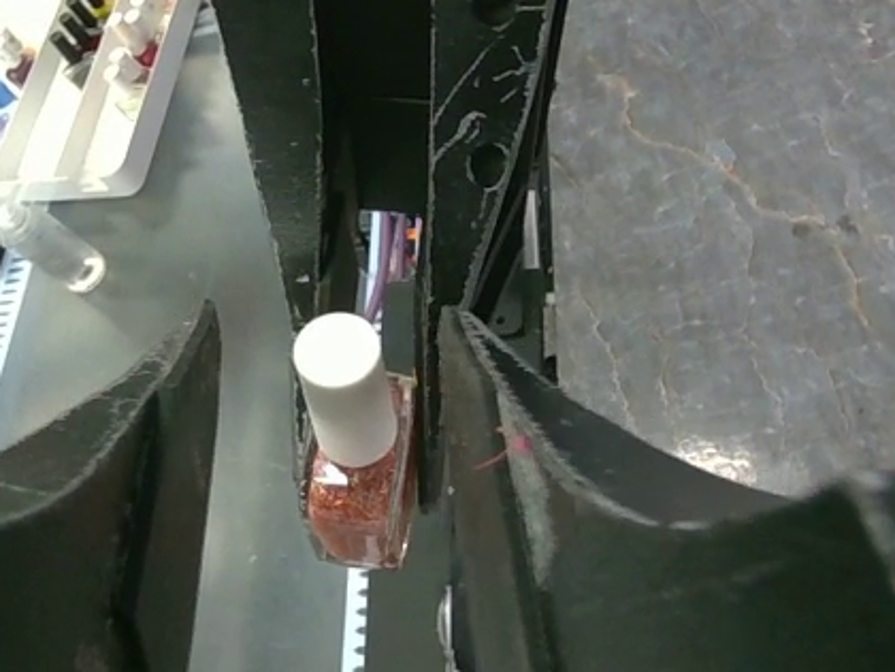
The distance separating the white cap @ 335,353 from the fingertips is 0.005 meters.
